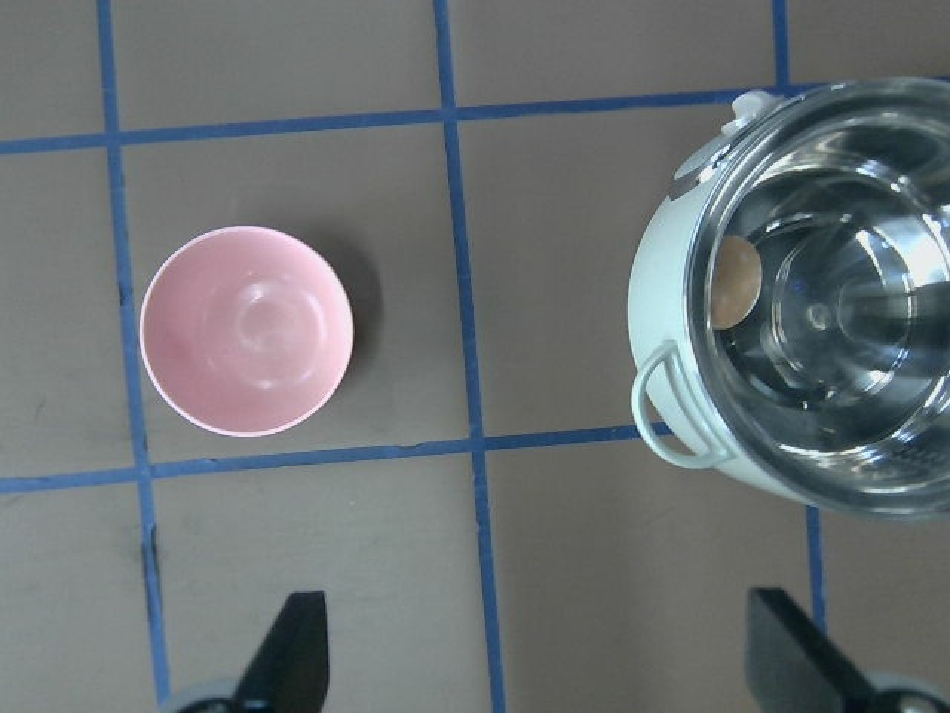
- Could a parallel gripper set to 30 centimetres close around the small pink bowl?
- Yes
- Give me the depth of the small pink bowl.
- 48.4 centimetres
